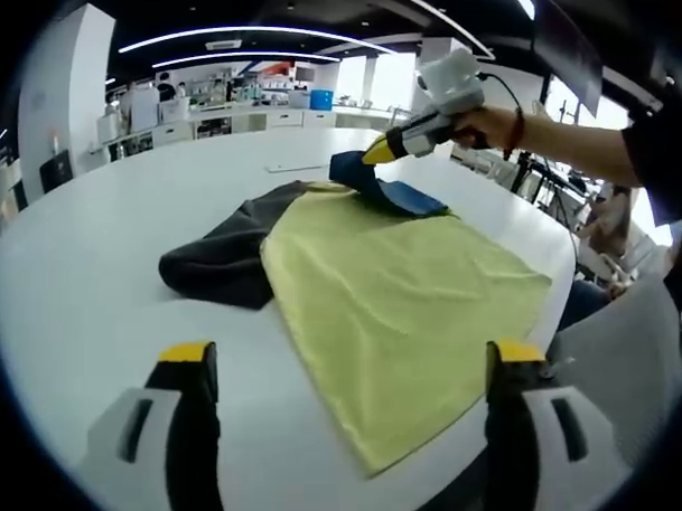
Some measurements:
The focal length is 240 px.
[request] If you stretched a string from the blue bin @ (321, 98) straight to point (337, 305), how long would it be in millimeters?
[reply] 2737
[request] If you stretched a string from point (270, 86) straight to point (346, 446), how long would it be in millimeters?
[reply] 6239
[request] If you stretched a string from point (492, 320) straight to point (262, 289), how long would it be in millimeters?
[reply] 254
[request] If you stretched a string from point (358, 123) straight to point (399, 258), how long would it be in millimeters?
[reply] 3019
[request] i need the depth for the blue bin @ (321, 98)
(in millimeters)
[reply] 2257
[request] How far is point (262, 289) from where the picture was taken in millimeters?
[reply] 230
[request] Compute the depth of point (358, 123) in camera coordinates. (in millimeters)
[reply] 2762
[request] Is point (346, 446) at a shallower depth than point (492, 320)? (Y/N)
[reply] Y
